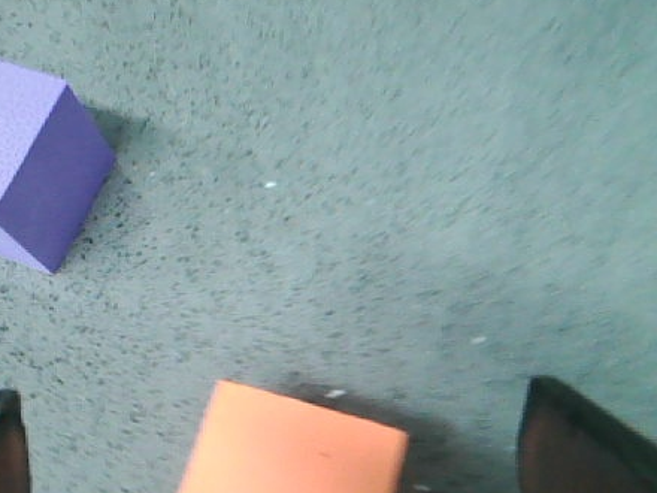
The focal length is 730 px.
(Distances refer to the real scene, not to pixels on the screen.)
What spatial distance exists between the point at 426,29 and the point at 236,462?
222 mm

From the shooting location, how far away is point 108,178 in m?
0.323

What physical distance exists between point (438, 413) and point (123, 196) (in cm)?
16.1

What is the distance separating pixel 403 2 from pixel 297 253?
5.37 inches

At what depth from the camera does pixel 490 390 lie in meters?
0.284

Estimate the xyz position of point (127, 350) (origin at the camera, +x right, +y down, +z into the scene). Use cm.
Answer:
(-8.1, 4.2, 29.4)

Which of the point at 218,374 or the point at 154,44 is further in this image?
the point at 154,44

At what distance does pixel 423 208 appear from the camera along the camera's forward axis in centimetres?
31.3

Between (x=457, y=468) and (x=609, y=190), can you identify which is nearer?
(x=457, y=468)

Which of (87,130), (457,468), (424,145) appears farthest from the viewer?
(424,145)

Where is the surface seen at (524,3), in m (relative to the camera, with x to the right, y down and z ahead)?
(0.090, -0.113, 0.350)

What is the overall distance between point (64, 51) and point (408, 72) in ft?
0.545

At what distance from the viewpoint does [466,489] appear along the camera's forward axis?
271 mm

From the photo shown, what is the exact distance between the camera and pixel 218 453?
0.719 ft

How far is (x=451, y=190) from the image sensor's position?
0.316 m

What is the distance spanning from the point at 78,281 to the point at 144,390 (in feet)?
0.185

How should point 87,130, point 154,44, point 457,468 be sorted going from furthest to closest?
point 154,44, point 87,130, point 457,468

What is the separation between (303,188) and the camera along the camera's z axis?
1.046 feet

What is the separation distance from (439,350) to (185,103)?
15.9 cm

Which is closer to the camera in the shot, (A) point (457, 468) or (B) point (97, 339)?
(A) point (457, 468)

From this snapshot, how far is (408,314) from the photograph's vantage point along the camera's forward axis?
296 millimetres

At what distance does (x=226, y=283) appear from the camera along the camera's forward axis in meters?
0.303

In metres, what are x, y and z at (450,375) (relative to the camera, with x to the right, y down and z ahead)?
(0.046, 0.049, 0.287)
